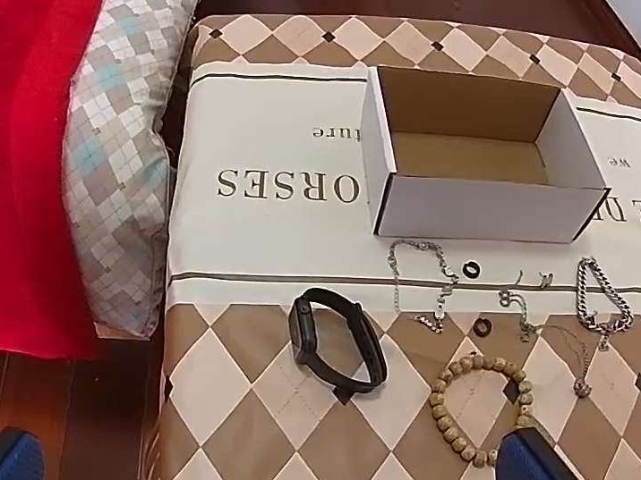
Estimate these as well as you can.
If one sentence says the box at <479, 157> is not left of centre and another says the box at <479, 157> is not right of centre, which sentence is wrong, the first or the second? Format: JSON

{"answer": "the second"}

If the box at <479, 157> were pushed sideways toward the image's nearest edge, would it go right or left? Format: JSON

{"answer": "right"}

